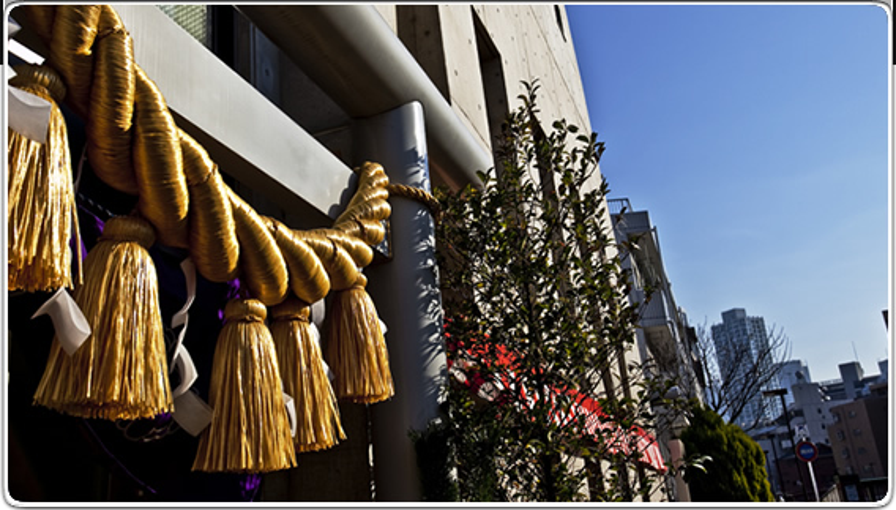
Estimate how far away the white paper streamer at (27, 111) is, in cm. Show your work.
Edges: (8, 85), (44, 143)
Real size ≈ 14.5 cm
Apparent size = √((44 - 8)² + (143 - 85)²) = 68 px
Focal length ≈ 660 px
Depth = focal length × real size / apparent size = 660 × 14.5 / 68 = 140.7 cm
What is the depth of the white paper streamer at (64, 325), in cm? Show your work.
Edges: (45, 300), (85, 341)
Real size ≈ 12.4 cm
Apparent size = √((85 - 45)² + (341 - 300)²) = 57 px
Depth = focal length × real size / apparent size = 660 × 12.4 / 57 = 143.6 cm
